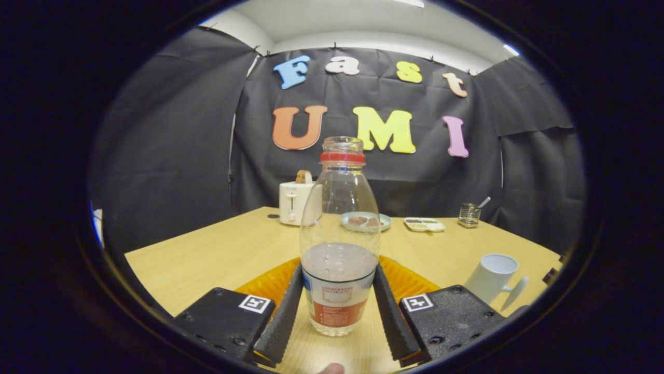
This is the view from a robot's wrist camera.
Prompt: Give me the direct distance from the red-and-white label seen at (337, 303) to the pale wooden table seen at (207, 254). I need it in millimetres. A rough figure will do. Leave out the unit.
Response: 384

Prompt: Give me the direct distance from the spot at (233, 125) to the spot at (385, 113). I need it in millimetres. A rough figure will do. Leave out the unit.
Response: 930

Prompt: Give me the direct distance from the spot at (404, 133) to the spot at (438, 175). I need it in millimetres. A rough figure will do. Leave out the unit.
Response: 333

Prompt: Give me the direct distance from the spot at (331, 210) to the spot at (375, 144). I need it in millimetres. A rough figure will do. Leave out the unit.
Response: 834

Prompt: Looking at this photo, what's the depth of the red-and-white label seen at (337, 303)? I need it in millimetres. A rough figure will do. Leave out the unit.
Response: 101

Prompt: Which is further off, the spot at (233, 125) or the pale wooden table seen at (207, 254)?
Response: spot at (233, 125)

